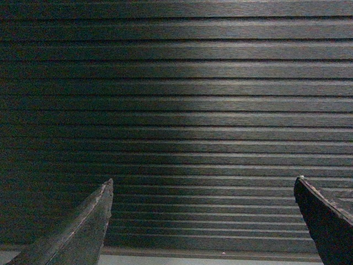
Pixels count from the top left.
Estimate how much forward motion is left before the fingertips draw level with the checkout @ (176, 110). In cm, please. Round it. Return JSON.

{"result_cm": 20}

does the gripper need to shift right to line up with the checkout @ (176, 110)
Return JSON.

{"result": false}

